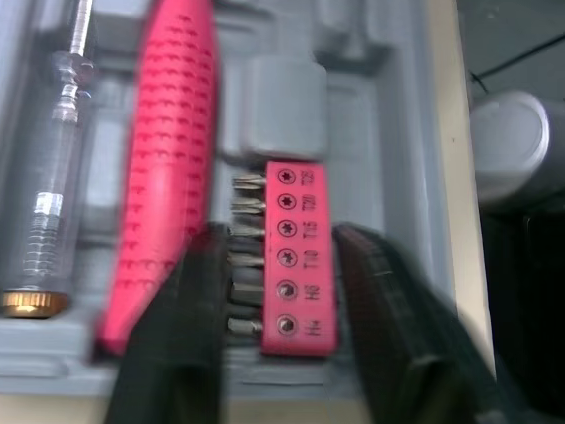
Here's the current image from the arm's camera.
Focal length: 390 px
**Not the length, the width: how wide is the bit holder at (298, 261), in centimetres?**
1.5 centimetres.

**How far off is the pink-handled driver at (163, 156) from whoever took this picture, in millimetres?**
95 millimetres.

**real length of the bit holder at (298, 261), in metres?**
0.047 metres.

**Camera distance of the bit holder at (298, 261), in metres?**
0.091 metres.

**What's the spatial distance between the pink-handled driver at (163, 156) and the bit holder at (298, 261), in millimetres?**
41 millimetres.

